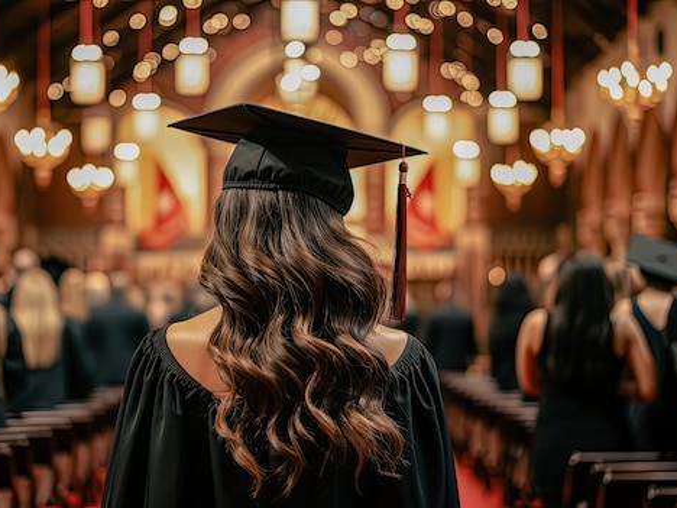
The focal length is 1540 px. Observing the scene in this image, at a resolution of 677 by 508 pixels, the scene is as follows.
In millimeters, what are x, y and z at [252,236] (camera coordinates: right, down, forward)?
(-165, -33, 2952)

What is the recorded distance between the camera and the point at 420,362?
3.06 meters

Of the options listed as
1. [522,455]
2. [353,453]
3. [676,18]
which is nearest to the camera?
[353,453]

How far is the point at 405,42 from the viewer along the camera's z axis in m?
15.8

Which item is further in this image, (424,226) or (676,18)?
(424,226)

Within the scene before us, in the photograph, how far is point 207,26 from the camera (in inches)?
1095

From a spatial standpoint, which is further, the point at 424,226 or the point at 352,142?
the point at 424,226

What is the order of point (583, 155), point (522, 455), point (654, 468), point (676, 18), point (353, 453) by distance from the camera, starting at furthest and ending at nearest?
point (583, 155)
point (676, 18)
point (522, 455)
point (654, 468)
point (353, 453)

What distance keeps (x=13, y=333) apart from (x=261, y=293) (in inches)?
229

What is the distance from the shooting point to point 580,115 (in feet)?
83.9

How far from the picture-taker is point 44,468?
30.0ft

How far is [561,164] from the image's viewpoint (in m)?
19.0

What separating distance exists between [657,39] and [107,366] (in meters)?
9.15

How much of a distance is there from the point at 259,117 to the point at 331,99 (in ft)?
84.2

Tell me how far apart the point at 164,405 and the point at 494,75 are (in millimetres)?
24955

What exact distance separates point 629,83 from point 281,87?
365cm

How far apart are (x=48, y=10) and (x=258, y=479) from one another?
1904 centimetres

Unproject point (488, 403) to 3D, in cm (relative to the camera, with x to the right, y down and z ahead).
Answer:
(118, 118, 1222)

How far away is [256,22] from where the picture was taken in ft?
94.3

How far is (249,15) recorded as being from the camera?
93.6 ft

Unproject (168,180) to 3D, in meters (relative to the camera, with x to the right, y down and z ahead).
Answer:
(-3.15, -1.37, 28.50)

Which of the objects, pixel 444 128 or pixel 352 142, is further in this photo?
pixel 444 128

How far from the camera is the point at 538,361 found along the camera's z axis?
24.0ft
